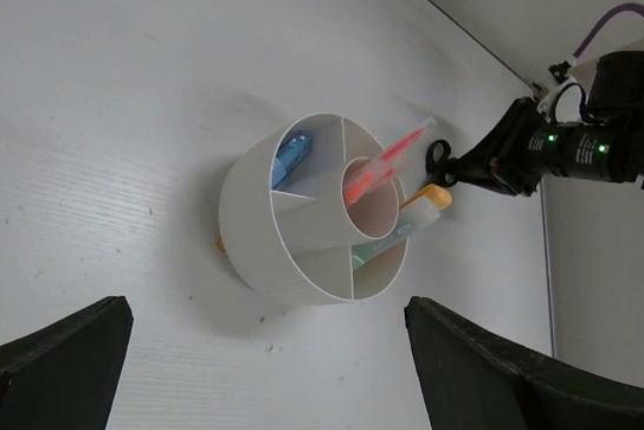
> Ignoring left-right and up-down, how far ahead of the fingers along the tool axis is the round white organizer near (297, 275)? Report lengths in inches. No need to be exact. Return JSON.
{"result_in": 4}
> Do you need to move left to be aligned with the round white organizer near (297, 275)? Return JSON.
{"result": false}
